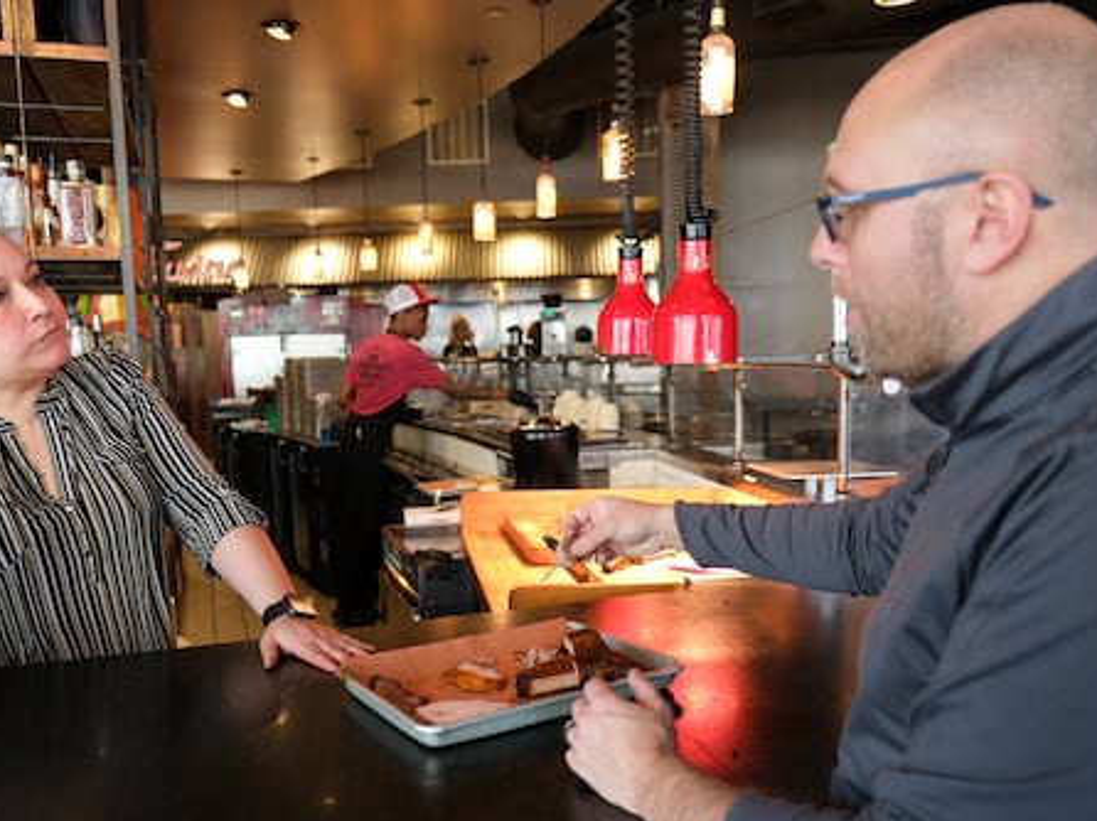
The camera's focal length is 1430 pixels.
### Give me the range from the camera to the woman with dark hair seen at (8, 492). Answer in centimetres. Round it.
180 centimetres

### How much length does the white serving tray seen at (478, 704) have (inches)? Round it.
14 inches

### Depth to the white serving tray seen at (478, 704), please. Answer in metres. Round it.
1.42 metres

